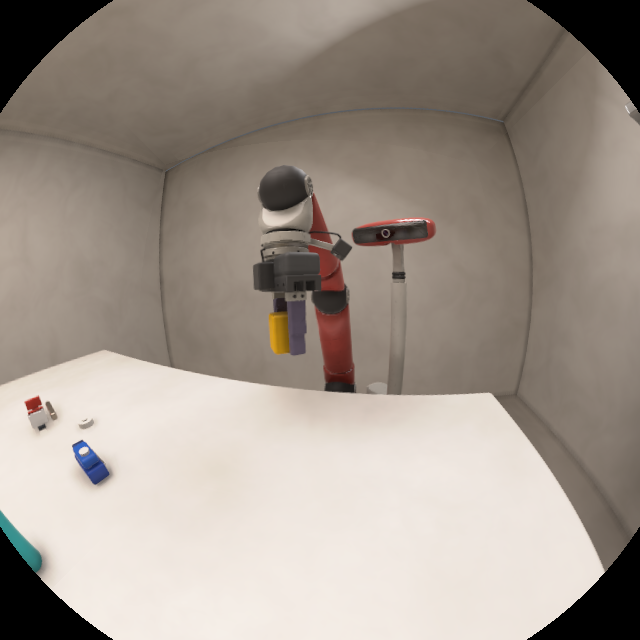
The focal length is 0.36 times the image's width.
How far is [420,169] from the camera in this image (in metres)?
1.466

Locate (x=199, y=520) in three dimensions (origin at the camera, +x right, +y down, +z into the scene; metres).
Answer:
(-0.147, 0.245, 0.176)

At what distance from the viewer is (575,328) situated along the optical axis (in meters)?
0.825

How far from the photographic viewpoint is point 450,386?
170.3 centimetres

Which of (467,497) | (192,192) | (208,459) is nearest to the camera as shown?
(467,497)

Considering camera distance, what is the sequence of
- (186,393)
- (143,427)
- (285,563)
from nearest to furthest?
(285,563) → (143,427) → (186,393)

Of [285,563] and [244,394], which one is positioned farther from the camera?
[244,394]

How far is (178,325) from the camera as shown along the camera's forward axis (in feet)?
7.711

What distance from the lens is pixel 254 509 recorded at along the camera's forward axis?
21.0 cm

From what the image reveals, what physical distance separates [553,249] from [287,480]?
2062 mm

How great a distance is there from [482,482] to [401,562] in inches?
6.54

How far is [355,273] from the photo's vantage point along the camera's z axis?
5.778ft

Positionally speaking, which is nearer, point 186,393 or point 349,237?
point 186,393

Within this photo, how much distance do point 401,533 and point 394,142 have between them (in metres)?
2.240

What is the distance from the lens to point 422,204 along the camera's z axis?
1.525 metres

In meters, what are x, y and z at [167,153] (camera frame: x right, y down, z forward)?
(-1.737, -1.896, 1.712)

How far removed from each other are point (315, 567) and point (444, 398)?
44.4 cm

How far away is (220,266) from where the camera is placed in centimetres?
206.4

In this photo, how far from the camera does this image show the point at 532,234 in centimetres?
124.8

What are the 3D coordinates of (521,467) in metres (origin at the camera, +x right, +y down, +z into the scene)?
(0.308, 0.226, 0.200)

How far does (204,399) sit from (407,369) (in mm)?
1649

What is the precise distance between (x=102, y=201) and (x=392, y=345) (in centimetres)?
282.9

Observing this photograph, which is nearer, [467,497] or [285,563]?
[285,563]
